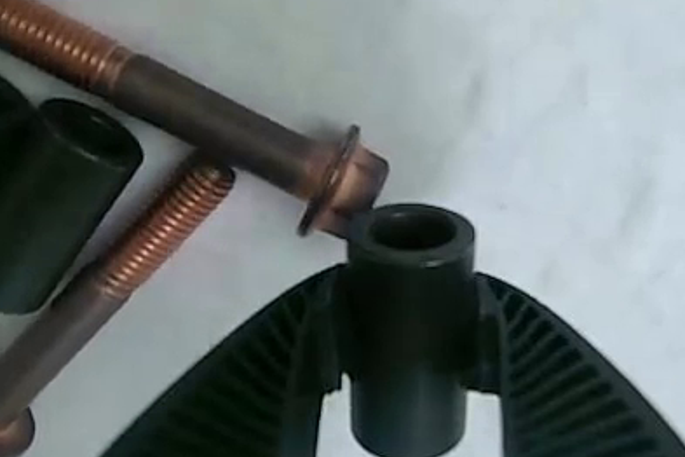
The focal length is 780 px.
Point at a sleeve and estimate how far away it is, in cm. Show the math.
Position in the image: (413, 367)
Opposite edges: (339, 334), (480, 334)
Size in the image = 480 - 339 = 141 px
True size ≈ 2.2 cm
Depth = focal length × true size / size in the image = 780 × 2.2 / 141 = 12.2 cm
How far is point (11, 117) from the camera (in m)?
0.123
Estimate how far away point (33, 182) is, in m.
0.122
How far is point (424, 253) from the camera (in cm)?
11.4
